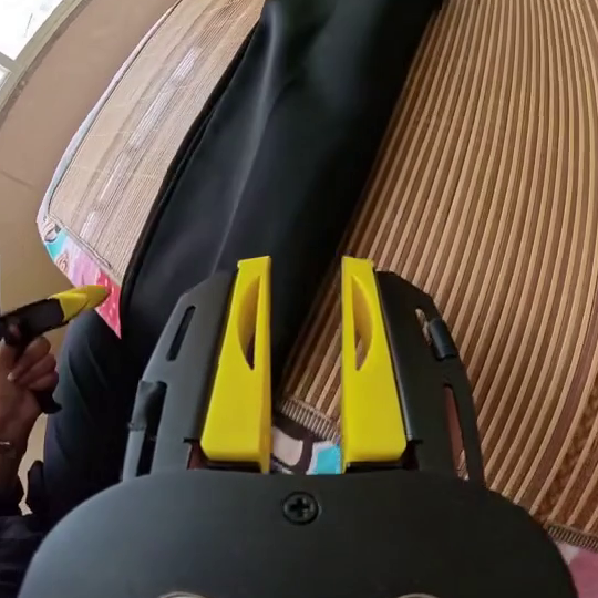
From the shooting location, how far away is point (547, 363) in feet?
0.389

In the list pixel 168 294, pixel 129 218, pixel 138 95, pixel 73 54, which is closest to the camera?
pixel 168 294

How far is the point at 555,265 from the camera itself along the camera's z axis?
0.408 ft

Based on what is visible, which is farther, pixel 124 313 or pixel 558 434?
pixel 124 313

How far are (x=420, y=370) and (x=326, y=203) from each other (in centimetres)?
12.4

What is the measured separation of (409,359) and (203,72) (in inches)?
19.33

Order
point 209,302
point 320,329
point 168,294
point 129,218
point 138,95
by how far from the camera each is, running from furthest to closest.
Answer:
point 138,95
point 129,218
point 168,294
point 320,329
point 209,302

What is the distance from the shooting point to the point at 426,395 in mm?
71

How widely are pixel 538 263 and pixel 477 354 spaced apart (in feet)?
0.187

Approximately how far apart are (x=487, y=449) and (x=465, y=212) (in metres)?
0.125

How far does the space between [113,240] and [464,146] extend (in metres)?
0.404

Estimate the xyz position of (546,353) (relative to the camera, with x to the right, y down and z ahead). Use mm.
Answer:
(118, 29, 120)

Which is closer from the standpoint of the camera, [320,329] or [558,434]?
[558,434]

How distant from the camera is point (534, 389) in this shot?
0.119 metres

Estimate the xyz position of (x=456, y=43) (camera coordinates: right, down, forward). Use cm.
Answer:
(12.8, -20.1, 17.5)

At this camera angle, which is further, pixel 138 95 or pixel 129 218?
pixel 138 95

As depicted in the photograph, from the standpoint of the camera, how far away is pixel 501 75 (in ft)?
0.502

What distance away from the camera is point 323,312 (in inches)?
7.22

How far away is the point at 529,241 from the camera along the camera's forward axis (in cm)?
13.4

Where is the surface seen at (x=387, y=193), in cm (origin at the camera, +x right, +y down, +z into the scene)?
(5.5, -6.5, 18.1)

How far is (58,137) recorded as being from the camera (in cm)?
90.3

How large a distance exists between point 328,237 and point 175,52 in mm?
601

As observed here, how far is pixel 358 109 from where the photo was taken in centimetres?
17.2
